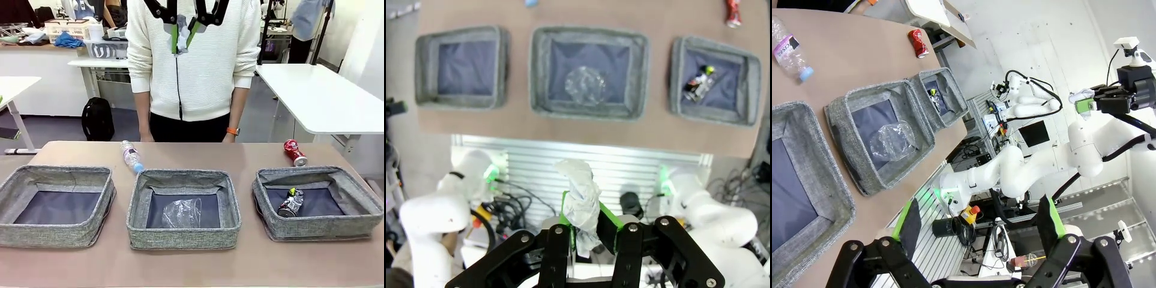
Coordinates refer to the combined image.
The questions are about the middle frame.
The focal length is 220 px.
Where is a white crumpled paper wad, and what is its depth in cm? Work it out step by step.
Position in the image: (581, 192)
Edge pixels: (561, 210), (599, 204)
Size in the image = sqrt((599 - 561)**2 + (210 - 204)**2) = 38 px
Actual size ~ 2.1 cm
Depth = focal length * actual size / size in the image = 220 * 2.1 / 38 = 12.2 cm
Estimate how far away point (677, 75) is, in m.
0.49
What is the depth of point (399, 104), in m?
0.29
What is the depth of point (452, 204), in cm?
48.2
